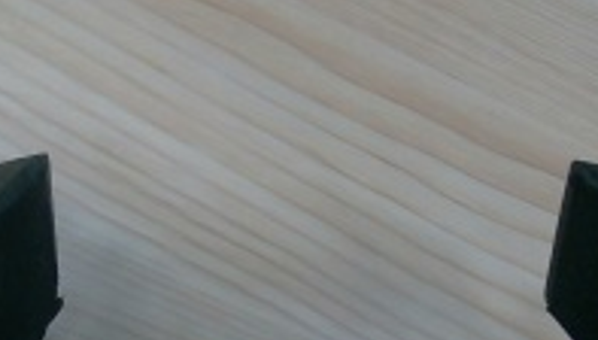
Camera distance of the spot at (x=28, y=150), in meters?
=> The depth is 0.12 m.
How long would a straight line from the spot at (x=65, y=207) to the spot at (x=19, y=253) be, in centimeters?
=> They're about 4 cm apart.
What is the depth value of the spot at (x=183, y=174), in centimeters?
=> 13 cm from the camera.
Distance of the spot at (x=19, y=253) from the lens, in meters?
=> About 0.08 m from the camera.
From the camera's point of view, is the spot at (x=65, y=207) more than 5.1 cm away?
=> Yes
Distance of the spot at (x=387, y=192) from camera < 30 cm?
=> Yes
